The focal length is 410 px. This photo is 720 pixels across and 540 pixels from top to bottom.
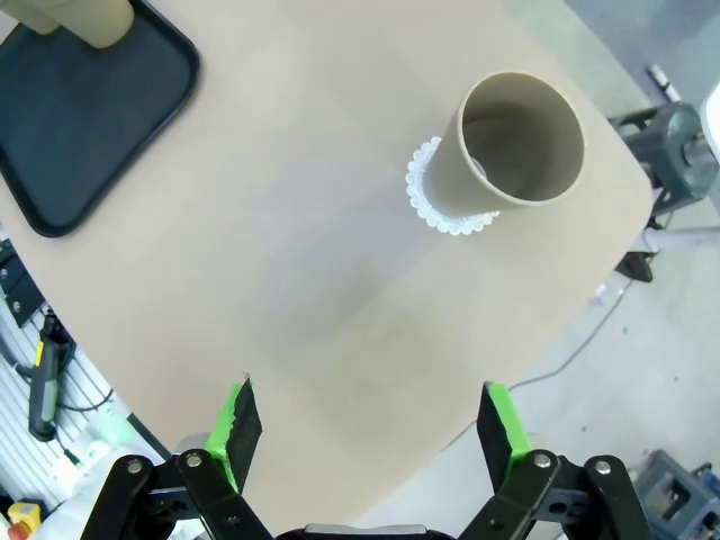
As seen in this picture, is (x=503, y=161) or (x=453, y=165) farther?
(x=503, y=161)

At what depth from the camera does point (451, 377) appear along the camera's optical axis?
38.4 centimetres

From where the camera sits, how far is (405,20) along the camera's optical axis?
0.37m

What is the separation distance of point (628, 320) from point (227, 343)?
4.941 feet

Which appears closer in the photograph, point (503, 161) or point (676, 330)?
point (503, 161)

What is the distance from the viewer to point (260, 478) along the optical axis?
37.9 cm

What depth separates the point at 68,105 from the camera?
34.7 centimetres

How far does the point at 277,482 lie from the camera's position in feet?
1.25

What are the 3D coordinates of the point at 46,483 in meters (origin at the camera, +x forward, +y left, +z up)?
(0.503, 0.560, -0.357)

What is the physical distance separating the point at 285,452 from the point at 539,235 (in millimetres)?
335

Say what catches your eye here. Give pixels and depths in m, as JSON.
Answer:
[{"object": "cup", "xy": [520, 140], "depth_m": 0.288}]

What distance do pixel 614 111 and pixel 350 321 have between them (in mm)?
1526

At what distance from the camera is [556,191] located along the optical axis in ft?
0.76

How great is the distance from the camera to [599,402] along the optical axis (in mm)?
1348

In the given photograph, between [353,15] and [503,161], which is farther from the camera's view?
[353,15]

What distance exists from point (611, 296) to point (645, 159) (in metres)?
0.54

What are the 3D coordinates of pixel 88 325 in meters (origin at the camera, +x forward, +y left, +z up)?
(0.363, 0.289, -0.046)

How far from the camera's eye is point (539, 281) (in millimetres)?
385
